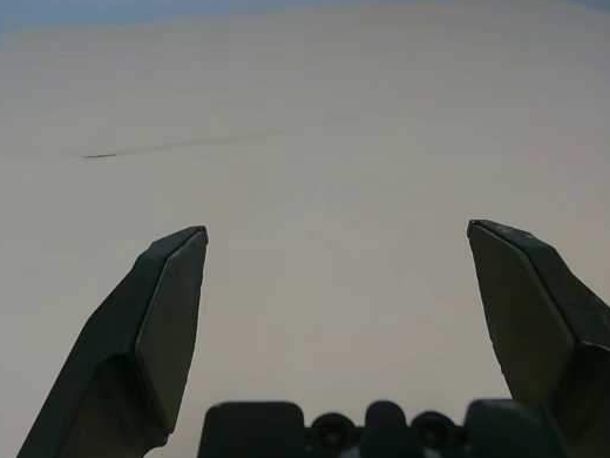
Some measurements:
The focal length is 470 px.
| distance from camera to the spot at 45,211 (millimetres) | 368 |
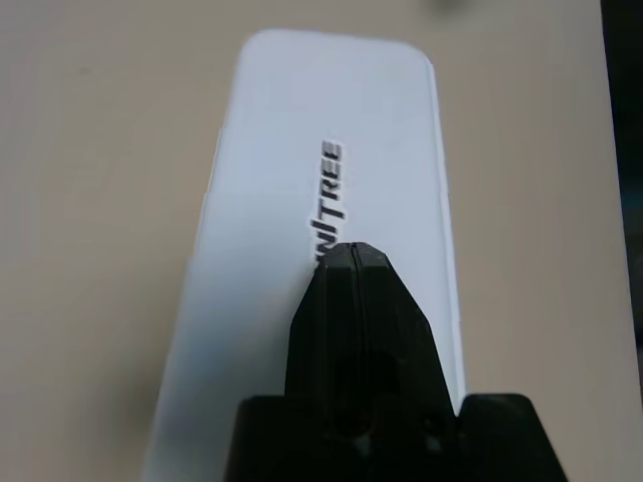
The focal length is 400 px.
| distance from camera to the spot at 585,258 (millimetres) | 163 |
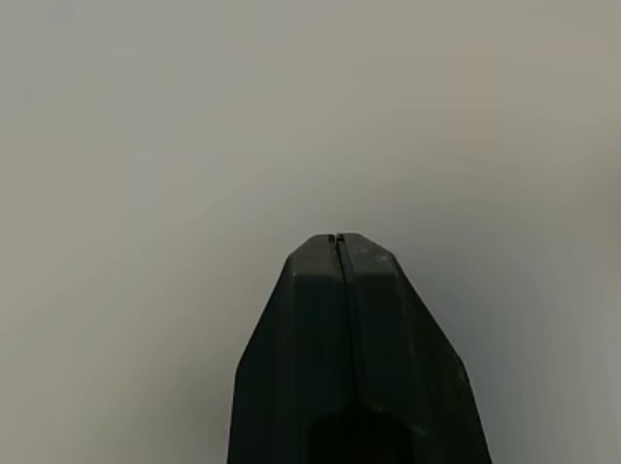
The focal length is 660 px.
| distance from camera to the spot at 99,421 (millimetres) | 160 |
